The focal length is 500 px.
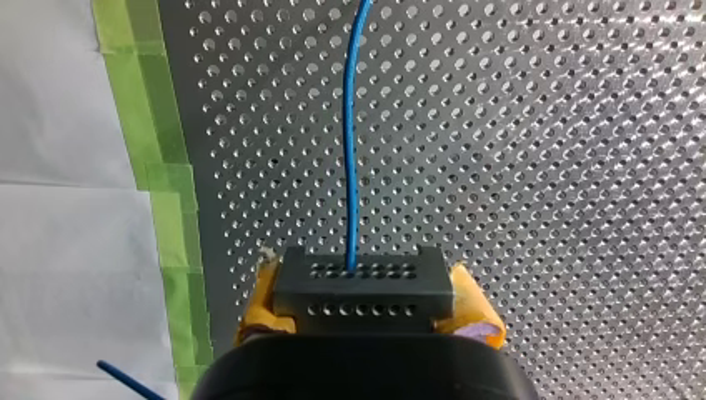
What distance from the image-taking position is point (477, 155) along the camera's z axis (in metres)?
0.447

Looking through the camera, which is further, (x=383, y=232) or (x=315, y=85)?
(x=383, y=232)

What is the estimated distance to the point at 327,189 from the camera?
455 millimetres

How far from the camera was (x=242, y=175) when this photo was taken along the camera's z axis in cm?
45.1

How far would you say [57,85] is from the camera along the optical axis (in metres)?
0.410

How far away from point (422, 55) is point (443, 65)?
19mm

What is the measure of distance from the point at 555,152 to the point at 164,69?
1.109ft

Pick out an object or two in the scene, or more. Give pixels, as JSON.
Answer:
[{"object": "blue cable", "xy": [350, 150]}, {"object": "dark grey connector", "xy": [363, 277]}]

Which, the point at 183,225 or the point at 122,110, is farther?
the point at 183,225

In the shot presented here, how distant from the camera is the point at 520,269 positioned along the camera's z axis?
499 millimetres

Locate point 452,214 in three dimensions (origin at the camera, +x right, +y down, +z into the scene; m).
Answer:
(0.091, 0.000, 0.471)

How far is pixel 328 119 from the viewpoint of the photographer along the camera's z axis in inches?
16.71

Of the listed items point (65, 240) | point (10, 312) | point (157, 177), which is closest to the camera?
point (157, 177)

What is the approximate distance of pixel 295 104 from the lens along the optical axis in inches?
16.50

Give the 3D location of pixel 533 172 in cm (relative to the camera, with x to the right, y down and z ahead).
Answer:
(16.0, -3.7, 45.2)

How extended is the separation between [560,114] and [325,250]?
0.243 metres

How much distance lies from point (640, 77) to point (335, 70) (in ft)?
0.824

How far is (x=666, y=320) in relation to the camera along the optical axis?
0.533 metres
